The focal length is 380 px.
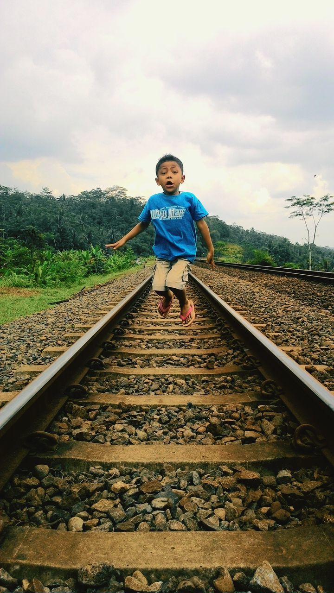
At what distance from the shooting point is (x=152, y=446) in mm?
1783

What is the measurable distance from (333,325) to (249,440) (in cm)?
332

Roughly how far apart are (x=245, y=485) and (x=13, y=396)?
1443 mm

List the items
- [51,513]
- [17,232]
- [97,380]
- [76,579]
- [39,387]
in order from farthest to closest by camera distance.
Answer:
1. [17,232]
2. [97,380]
3. [39,387]
4. [51,513]
5. [76,579]

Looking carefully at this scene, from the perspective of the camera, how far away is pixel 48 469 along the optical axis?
1.63 metres

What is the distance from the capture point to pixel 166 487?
1.52 metres

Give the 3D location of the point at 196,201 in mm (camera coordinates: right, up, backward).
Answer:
(238, 767, -3055)

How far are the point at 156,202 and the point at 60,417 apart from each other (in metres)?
1.83

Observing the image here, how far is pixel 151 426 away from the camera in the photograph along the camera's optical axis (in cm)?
204

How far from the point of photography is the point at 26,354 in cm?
353

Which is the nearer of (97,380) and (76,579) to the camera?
(76,579)

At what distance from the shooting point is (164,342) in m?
3.75

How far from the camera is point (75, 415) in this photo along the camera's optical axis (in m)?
2.15

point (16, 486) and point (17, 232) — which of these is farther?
point (17, 232)

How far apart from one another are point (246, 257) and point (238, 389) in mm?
65217

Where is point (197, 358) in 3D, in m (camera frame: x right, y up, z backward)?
(0.26, -0.52, -3.16)

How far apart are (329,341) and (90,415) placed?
265 cm

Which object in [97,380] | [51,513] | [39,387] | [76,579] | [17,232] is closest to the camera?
[76,579]

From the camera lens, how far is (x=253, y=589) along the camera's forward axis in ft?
3.49

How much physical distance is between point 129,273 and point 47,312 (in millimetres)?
9698

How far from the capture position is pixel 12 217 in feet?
168

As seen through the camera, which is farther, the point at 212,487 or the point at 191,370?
the point at 191,370

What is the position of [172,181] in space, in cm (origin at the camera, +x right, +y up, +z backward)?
(4, 89, -293)
